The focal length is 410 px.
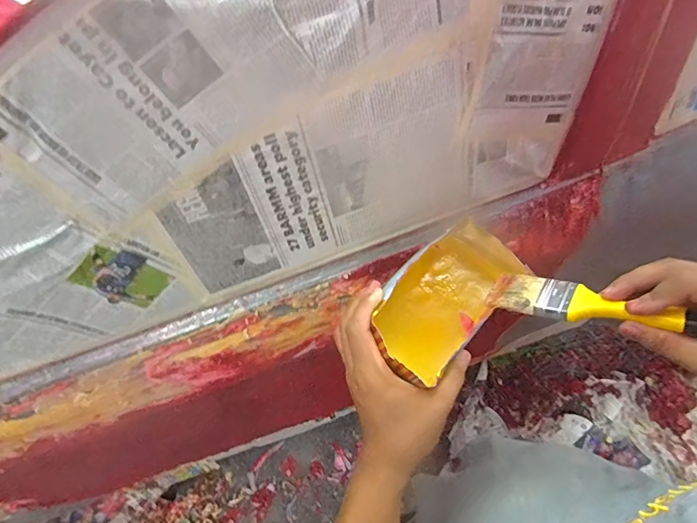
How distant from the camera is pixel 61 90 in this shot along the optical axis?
0.36 metres

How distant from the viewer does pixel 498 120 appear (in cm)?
50.1

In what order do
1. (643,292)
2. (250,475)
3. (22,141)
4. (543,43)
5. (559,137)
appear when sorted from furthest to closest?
1. (250,475)
2. (559,137)
3. (543,43)
4. (22,141)
5. (643,292)

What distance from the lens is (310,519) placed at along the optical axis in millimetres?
1257

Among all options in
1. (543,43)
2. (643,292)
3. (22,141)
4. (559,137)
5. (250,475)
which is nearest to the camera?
(643,292)

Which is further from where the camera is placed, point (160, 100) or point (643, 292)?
point (160, 100)

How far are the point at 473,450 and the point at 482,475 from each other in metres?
0.96

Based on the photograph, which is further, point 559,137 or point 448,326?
point 559,137

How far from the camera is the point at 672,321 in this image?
31.8 centimetres

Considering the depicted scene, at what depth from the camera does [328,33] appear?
0.38m

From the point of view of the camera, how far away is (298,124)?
432mm

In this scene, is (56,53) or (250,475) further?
(250,475)

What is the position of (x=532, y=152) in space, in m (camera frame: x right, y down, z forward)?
(0.246, -0.145, 0.548)

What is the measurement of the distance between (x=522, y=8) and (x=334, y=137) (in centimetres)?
23.4

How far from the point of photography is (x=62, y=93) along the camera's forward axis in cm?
35.8

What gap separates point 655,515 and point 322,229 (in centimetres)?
40.7

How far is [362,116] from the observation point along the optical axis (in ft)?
1.46

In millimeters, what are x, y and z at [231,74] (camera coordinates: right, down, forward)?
(-107, -172, 384)

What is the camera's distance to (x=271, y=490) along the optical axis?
129.0cm

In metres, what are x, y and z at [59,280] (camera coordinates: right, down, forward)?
(-0.317, 0.021, 0.463)

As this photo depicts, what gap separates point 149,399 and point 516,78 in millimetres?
651

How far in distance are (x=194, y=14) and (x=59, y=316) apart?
37.5cm

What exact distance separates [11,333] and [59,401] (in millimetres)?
141
